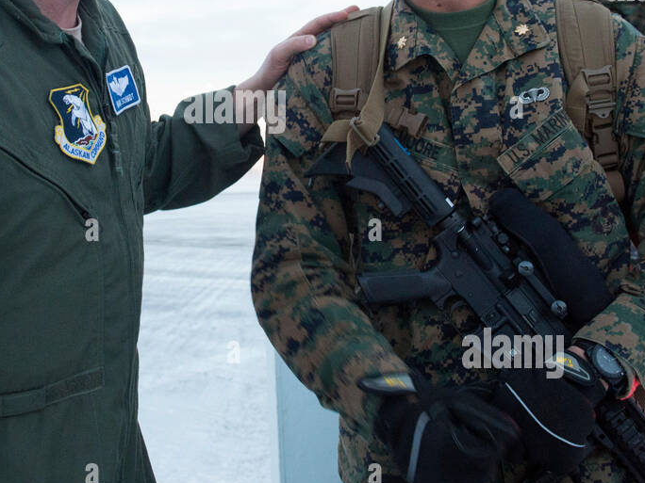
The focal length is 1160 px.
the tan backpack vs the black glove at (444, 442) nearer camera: The black glove
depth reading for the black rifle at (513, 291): 1.49 metres
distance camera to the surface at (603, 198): 1.50 metres
